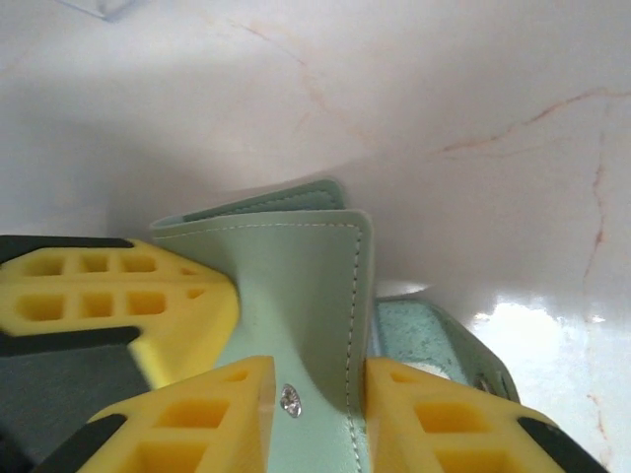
### please estimate depth for the spot at (305, 296)
(in cm) Digits only.
10.6

### Taking depth into account, what's the distance between the spot at (305, 296) and the spot at (562, 160) in cm? Digits only.
7.3

### What's the as-the-crow-flies distance from the spot at (577, 172) to the spot at (104, 278) in cm? Digits only.
12.7

### So how far away from us is the spot at (577, 172) in this picture in cm? Digits only.
9.4

